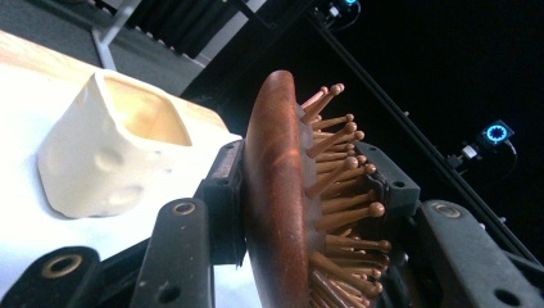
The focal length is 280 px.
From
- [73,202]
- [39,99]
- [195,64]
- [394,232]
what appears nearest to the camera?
[394,232]

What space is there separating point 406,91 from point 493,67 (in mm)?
292

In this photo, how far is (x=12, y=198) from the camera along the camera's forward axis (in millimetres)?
219

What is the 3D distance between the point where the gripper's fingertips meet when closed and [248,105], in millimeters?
1419

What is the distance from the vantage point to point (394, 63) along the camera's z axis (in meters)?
1.191

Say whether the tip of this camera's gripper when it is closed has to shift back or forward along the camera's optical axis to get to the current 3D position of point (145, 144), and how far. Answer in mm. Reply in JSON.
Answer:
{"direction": "forward", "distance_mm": 95}

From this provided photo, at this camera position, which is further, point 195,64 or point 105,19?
point 195,64

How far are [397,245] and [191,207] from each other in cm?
5.8

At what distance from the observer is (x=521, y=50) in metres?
0.950

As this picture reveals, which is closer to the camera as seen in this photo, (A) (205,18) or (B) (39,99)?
(B) (39,99)

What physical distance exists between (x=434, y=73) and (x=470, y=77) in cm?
12.2

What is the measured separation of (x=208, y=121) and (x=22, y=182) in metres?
0.400

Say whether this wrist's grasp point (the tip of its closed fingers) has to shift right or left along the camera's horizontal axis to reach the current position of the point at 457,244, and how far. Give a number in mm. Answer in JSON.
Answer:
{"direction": "right", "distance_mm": 30}

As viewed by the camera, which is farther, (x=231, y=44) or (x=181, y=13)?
(x=181, y=13)

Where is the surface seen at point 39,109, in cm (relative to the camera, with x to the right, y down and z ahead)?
(-24.5, -4.7, 29.0)

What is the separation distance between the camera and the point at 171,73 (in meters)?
2.077

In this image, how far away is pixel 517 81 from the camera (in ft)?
3.130

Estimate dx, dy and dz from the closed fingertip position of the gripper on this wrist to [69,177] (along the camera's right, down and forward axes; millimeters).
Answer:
(-170, 11, 105)

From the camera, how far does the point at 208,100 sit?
5.113 ft

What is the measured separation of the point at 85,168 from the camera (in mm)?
211

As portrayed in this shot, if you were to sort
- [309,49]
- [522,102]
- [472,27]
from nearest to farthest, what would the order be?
[522,102], [472,27], [309,49]

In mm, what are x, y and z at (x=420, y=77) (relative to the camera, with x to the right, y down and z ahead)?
(602, -312, 1127)

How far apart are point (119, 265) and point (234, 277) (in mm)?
315

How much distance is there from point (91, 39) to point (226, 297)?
180.4 centimetres

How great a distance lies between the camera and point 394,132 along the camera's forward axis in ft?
3.728

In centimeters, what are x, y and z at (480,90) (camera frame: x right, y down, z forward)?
(76.2, -23.4, 101.1)

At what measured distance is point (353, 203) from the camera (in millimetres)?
84
